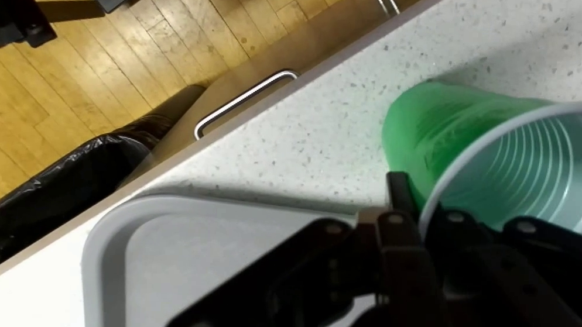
Operator: Need to know the nearer one: the green cup at (x=445, y=124) or the point at (x=44, y=300).
Robot: The green cup at (x=445, y=124).
Operator: camera to the point at (x=106, y=255) distance pls
No need to be exact.
Robot: 27 centimetres.
Operator: Distance from camera to the point at (x=84, y=73) minus distance to the point at (x=433, y=21): what is it? No need to be exact.
Robot: 90 centimetres.
Operator: Is the point at (x=117, y=255) or the point at (x=479, y=140) the nearer one?
Robot: The point at (x=479, y=140).
Operator: camera to the point at (x=378, y=221) distance pls
No need to be exact.
Robot: 12 centimetres.
Operator: For the log: distance between the point at (x=44, y=300) and the green cup at (x=445, y=124)? No need to be exact.
Robot: 29 centimetres.
Operator: Checking: how far is the point at (x=117, y=255) from the point at (x=378, y=221)? No need to be exact.
Robot: 20 centimetres.
Operator: Not the pixel distance, the real one: how far is the point at (x=433, y=21) from the point at (x=106, y=255)? No need to be exact.
Robot: 23 centimetres.
